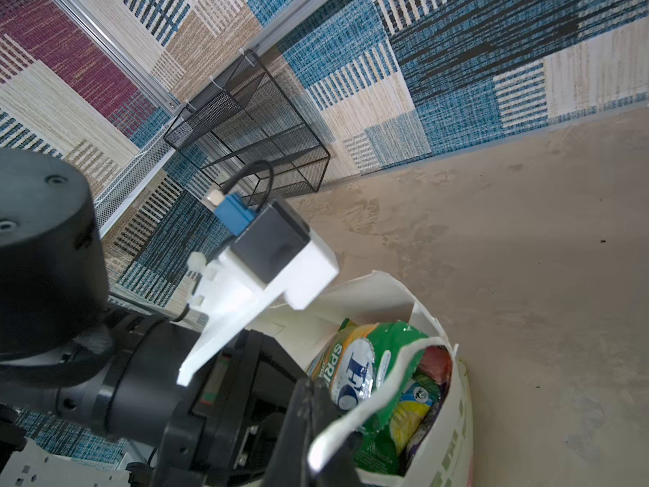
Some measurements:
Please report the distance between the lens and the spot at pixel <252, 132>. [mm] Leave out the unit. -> 781
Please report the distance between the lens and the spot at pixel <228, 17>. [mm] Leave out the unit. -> 562
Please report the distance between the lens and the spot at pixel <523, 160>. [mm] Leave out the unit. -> 502
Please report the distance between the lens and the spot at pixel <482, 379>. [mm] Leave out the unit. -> 359
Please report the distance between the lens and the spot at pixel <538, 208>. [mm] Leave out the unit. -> 439
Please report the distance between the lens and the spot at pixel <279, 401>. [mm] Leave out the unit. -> 142
